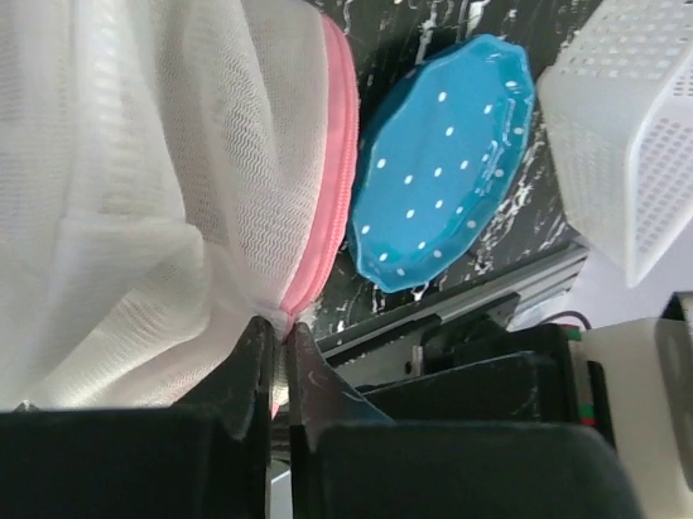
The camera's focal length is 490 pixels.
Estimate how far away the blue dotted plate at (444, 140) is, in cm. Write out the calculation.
Actual span ≈ 18.5 cm
Edge pixels: (365, 276), (508, 44)
Apparent span = √((508 − 365)² + (276 − 44)²) = 273 px
Depth = focal length × actual span ÷ apparent span = 490 × 18.5 ÷ 273 = 33.2 cm
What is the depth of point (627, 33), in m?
0.37
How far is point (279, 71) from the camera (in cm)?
14.7
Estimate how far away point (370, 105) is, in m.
0.31
